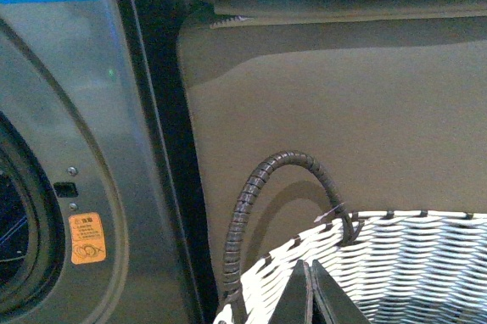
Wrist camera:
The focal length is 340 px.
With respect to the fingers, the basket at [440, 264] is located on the right.
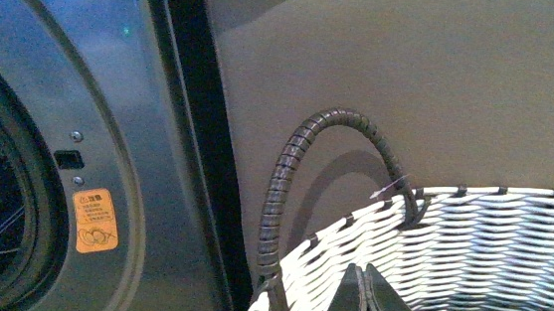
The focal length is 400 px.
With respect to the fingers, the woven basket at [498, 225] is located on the right.
